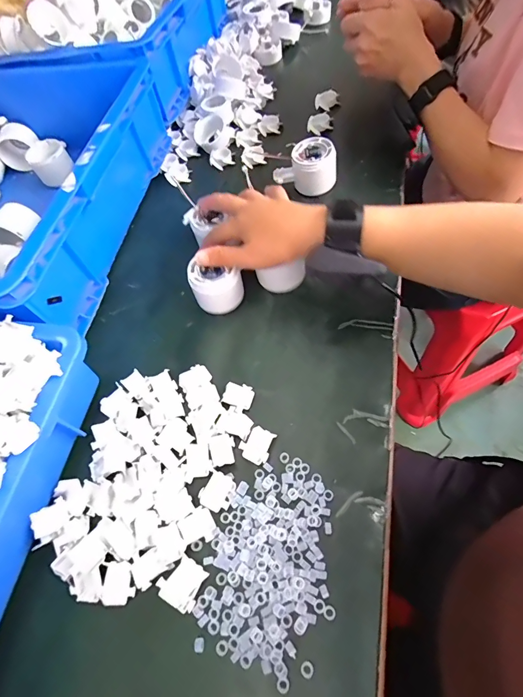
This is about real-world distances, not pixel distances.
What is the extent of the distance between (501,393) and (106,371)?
3.811 feet

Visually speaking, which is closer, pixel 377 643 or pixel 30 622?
pixel 377 643

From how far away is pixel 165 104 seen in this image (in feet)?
1.904

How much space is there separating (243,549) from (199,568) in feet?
0.133

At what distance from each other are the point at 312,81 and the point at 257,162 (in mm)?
254

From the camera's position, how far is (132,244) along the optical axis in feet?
1.715

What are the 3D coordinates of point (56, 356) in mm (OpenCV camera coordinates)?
(-189, 7, 337)

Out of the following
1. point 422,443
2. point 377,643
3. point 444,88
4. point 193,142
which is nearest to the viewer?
point 377,643

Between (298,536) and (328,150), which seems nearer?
(298,536)

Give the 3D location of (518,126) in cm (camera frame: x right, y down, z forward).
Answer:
(27.9, -24.1, 39.6)

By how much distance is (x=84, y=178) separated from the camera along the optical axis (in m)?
0.400

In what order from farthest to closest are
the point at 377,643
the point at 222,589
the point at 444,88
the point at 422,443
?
the point at 422,443, the point at 444,88, the point at 222,589, the point at 377,643

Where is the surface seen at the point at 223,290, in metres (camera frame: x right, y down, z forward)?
(-0.041, -0.064, 0.402)

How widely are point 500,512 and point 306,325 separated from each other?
288 millimetres

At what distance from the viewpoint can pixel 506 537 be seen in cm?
31.7

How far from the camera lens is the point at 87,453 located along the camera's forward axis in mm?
366

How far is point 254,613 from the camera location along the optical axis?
290 mm

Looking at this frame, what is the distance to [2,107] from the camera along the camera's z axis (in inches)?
23.28

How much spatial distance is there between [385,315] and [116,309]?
0.326 m

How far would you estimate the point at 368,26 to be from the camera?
46.6cm

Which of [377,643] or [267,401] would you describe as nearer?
[377,643]

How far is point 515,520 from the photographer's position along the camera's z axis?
1.070 ft

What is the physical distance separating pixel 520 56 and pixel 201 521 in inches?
21.59
